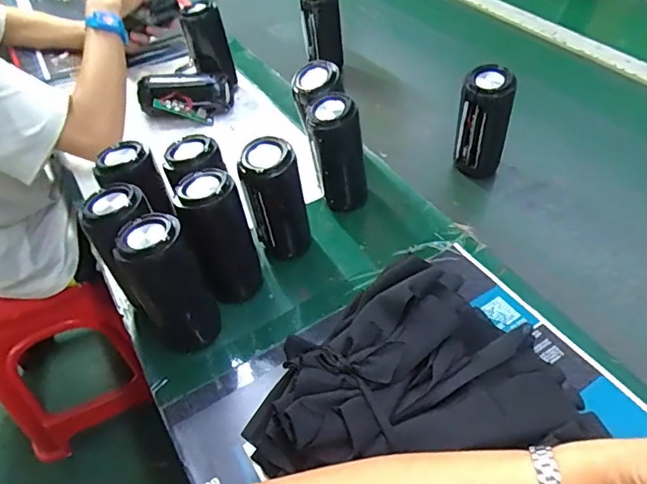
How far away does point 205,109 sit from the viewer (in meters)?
0.765

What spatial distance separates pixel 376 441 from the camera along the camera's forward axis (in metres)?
0.378

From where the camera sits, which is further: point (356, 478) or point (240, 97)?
point (240, 97)

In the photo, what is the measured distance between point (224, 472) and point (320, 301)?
19.7cm

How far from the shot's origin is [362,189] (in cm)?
65.2

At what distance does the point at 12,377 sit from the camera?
962mm

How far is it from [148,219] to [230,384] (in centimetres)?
18.0

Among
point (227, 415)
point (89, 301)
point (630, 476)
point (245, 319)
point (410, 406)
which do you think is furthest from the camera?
point (89, 301)

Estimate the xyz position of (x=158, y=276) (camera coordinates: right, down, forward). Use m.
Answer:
(-0.147, 0.031, 0.454)

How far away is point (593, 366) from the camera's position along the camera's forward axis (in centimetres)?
49.4

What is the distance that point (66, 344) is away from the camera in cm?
124.7

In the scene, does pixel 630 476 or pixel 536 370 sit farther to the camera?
pixel 536 370

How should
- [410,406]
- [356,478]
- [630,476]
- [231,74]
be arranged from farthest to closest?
[231,74], [410,406], [356,478], [630,476]

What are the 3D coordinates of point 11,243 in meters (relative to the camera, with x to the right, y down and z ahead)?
(-0.489, 0.002, 0.798)

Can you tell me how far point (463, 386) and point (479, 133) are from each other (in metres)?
0.352

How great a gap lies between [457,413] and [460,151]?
38.2 cm

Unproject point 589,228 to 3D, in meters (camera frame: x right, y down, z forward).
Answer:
(0.329, -0.017, 0.629)

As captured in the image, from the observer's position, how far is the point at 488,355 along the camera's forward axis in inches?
16.79

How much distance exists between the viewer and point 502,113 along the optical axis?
24.60 inches

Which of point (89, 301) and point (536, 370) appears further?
point (89, 301)

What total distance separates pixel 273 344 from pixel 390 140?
478 millimetres

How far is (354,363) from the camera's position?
1.327 ft

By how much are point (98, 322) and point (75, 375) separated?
395 millimetres
